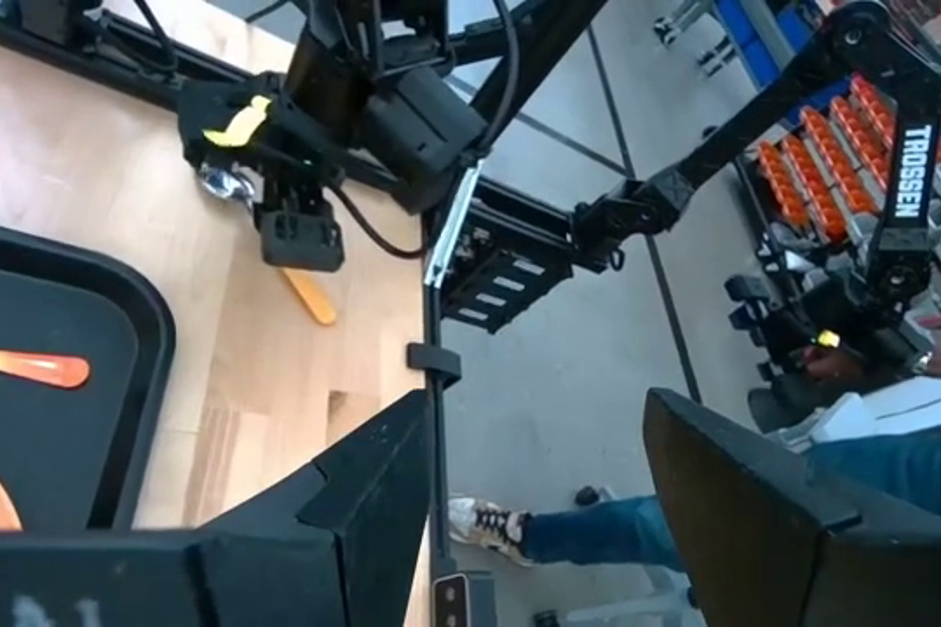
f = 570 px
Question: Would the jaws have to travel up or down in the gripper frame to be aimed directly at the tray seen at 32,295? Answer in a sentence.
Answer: It's down in the gripper's frame.

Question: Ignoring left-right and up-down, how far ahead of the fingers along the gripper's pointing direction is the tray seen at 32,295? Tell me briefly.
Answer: Approximately 26.3 centimeters.

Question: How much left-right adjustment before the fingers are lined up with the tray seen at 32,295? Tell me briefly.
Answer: 31.9 centimeters left, more or less.

